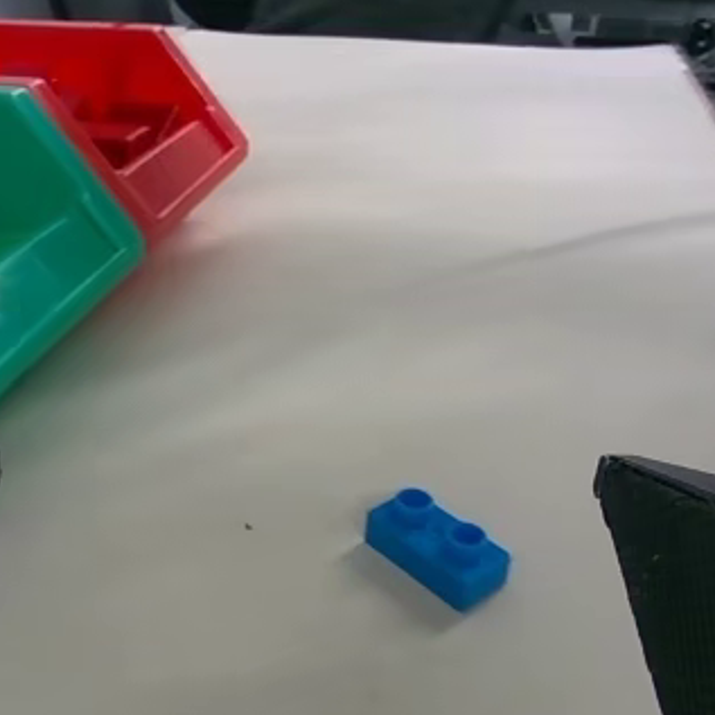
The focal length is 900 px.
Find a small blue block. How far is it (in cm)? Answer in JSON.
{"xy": [445, 553], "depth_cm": 19.1}
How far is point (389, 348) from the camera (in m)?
0.283
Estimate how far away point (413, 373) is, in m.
0.270
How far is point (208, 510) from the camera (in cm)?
21.9
